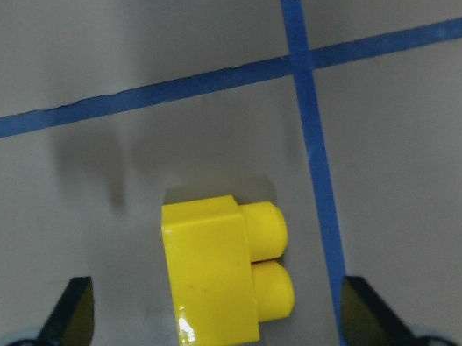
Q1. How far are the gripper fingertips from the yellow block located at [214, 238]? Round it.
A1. 1 inch.

